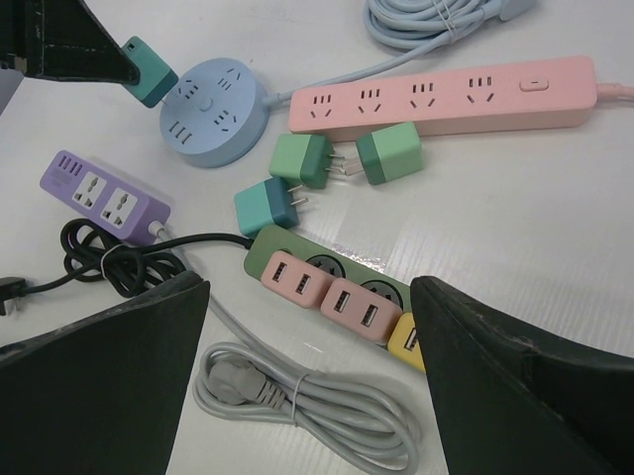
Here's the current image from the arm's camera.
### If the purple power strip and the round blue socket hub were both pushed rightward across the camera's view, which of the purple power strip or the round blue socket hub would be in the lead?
the round blue socket hub

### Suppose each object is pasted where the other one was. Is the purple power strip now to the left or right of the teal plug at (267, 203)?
right

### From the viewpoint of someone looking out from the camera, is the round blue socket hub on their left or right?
left

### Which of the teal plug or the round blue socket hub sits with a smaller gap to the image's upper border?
the round blue socket hub

